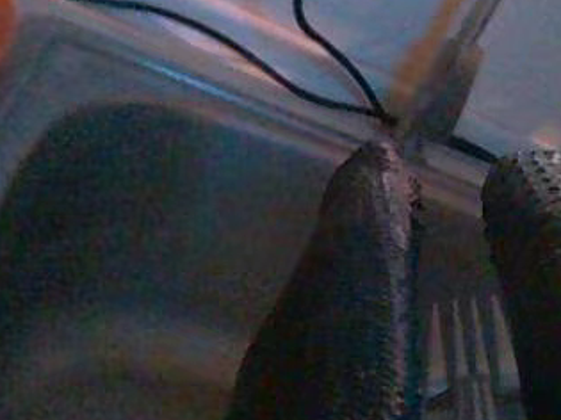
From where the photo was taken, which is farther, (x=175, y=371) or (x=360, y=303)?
(x=175, y=371)

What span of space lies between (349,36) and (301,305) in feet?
1.537

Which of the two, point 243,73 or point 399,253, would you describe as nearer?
point 399,253

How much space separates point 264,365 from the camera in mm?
68

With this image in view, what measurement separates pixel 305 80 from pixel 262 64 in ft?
0.108

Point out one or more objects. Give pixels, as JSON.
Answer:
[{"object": "tines", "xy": [463, 362]}]

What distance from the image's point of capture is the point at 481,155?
1.806 feet

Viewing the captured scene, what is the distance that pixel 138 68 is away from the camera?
1.393 ft

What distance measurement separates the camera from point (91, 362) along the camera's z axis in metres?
0.446

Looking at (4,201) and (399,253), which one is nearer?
(399,253)

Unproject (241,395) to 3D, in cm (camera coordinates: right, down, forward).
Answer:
(-0.3, 1.6, 6.7)

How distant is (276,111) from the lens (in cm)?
46.5

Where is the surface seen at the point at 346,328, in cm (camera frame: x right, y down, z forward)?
(0.6, 1.1, 6.6)

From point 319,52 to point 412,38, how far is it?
7.2cm

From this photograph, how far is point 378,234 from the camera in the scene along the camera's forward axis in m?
0.077

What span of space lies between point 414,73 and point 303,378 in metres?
0.488

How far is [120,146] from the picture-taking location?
0.402 meters

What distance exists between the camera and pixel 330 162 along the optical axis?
1.490 ft
